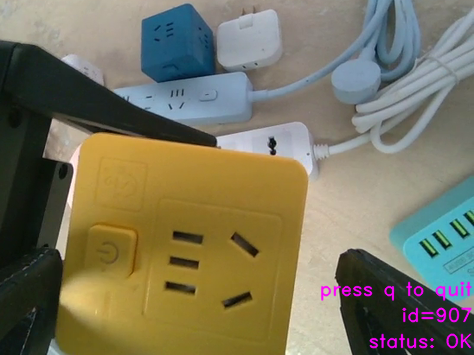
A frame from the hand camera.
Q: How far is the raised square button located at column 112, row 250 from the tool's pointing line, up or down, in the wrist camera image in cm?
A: up 1.2
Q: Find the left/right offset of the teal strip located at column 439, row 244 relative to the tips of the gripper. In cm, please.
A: right 15.4
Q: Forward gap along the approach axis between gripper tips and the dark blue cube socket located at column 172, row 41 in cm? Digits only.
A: 26.7
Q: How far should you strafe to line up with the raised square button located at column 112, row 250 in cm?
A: left 2.2
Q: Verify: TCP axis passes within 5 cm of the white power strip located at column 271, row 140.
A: no
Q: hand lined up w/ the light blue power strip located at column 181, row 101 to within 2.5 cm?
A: no
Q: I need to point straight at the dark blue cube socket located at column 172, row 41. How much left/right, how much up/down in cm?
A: left 2.8, then up 2.4
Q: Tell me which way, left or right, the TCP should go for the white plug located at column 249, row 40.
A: right
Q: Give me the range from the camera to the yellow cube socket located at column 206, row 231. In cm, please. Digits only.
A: 8.3
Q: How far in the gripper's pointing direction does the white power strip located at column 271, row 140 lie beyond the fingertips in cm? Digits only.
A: 19.5
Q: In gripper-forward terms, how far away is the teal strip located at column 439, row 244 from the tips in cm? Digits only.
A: 9.8
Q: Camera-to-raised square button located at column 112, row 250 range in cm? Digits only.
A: 8.5
